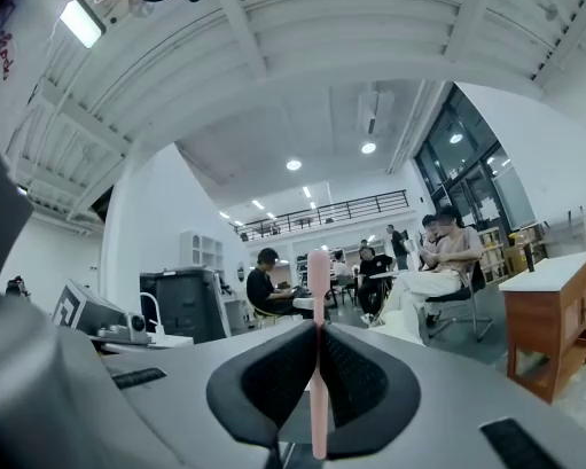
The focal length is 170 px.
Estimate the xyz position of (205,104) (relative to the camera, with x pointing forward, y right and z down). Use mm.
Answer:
(1275, -810, -1126)

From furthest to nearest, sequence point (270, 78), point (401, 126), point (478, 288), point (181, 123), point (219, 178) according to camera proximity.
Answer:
point (219, 178) > point (401, 126) > point (181, 123) > point (270, 78) > point (478, 288)

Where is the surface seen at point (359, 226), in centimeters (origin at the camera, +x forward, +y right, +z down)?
(600.9, 242.5, -29.3)

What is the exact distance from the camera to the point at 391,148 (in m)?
5.709

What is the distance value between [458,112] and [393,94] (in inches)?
73.03

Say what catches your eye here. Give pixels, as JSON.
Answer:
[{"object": "pink toothbrush", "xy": [320, 284]}]

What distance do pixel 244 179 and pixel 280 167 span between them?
173.3cm

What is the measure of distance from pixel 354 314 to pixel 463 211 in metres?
4.206

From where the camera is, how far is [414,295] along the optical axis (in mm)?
1098

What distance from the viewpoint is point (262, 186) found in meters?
7.430

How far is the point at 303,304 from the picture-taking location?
1712mm

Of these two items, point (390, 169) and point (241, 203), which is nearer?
point (390, 169)

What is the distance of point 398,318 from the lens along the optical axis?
1.920ft

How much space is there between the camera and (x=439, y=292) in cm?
97.2

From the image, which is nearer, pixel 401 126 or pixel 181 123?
pixel 181 123

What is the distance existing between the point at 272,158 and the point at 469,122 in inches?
249.83

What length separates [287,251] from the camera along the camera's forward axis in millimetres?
6627

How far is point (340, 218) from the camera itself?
653.9 centimetres
